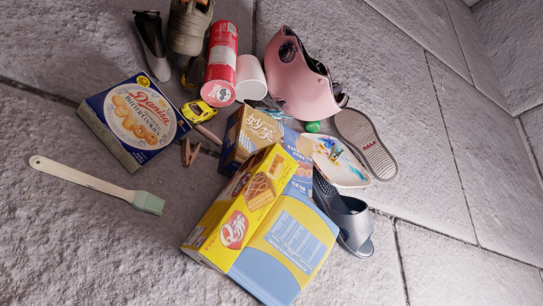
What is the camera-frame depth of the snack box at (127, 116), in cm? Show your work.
Edges: (106, 88), (162, 151)
True size parallel to the image plane ≈ 15.2 cm
Size in pixels = sqrt((162 - 106)^2 + (151 - 88)^2) = 84 px
Focal length ≈ 390 px
Distance from the camera = focal length * true size / size in pixels = 390 * 15.2 / 84 = 70.6 cm
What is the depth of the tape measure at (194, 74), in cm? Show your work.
Edges: (198, 56), (189, 88)
True size parallel to the image plane ≈ 7.1 cm
Size in pixels = sqrt((198 - 189)^2 + (88 - 56)^2) = 33 px
Distance from the camera = focal length * true size / size in pixels = 390 * 7.1 / 33 = 83.9 cm
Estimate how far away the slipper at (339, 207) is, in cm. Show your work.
Edges: (314, 166), (366, 257)
True size parallel to the image plane ≈ 25.4 cm
Size in pixels = sqrt((366 - 314)^2 + (257 - 166)^2) = 105 px
Distance from the camera = focal length * true size / size in pixels = 390 * 25.4 / 105 = 94.3 cm
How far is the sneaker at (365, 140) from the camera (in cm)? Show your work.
Edges: (339, 112), (396, 177)
True size parallel to the image plane ≈ 24.9 cm
Size in pixels = sqrt((396 - 339)^2 + (177 - 112)^2) = 86 px
Distance from the camera = focal length * true size / size in pixels = 390 * 24.9 / 86 = 112.9 cm
